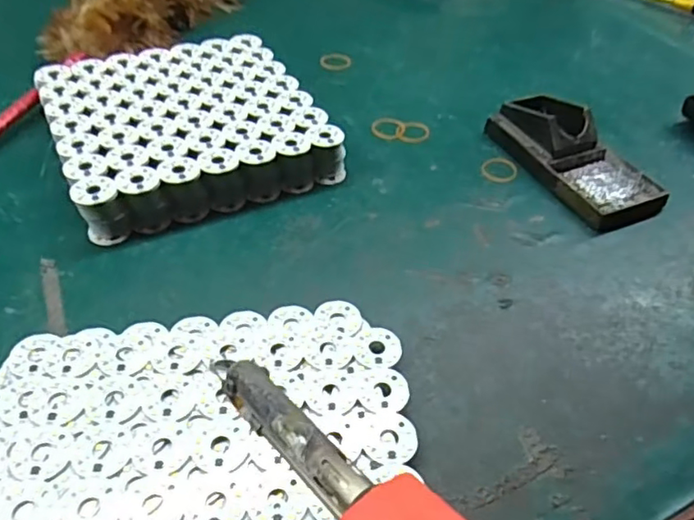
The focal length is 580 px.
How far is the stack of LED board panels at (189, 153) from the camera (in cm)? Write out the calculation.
Edge pixels: (72, 203), (342, 129)
Actual size ~ 24.7 cm
Size in the image = sqrt((342 - 72)**2 + (203 - 129)**2) = 280 px
Depth = focal length * actual size / size in the image = 580 * 24.7 / 280 = 51.2 cm
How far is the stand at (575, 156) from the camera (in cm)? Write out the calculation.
Edge pixels: (512, 100), (647, 218)
Actual size ~ 16.1 cm
Size in the image = sqrt((647 - 512)**2 + (218 - 100)**2) = 179 px
Depth = focal length * actual size / size in the image = 580 * 16.1 / 179 = 52.2 cm
